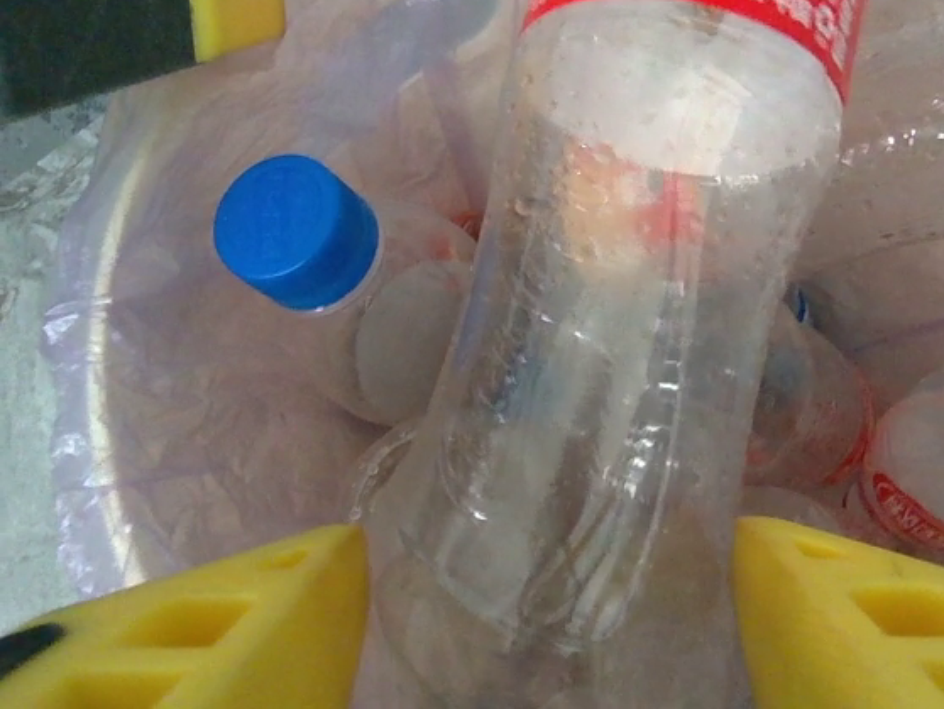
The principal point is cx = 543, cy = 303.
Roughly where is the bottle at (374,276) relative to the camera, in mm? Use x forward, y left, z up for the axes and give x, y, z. (147, 37, 6)
